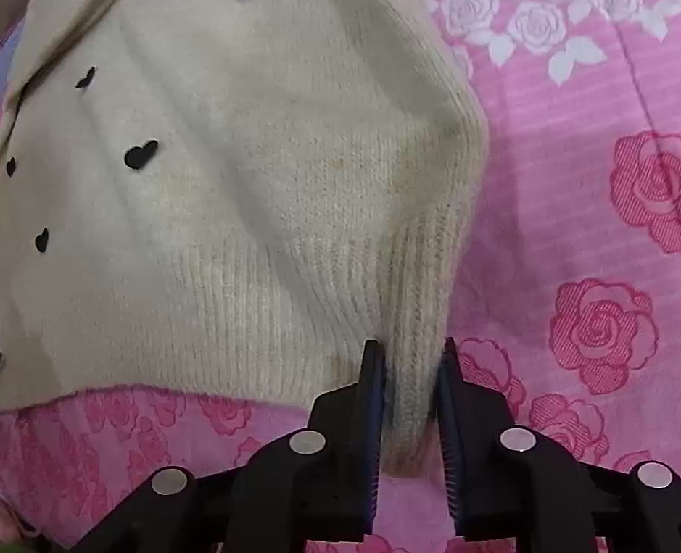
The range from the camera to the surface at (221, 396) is 0.19m.
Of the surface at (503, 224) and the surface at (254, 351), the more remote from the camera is the surface at (254, 351).
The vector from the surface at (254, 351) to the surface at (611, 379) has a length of 0.13m.
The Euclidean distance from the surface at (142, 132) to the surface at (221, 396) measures 0.15m.
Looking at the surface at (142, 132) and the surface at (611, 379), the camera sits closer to the surface at (611, 379).
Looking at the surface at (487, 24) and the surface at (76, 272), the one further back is the surface at (76, 272).
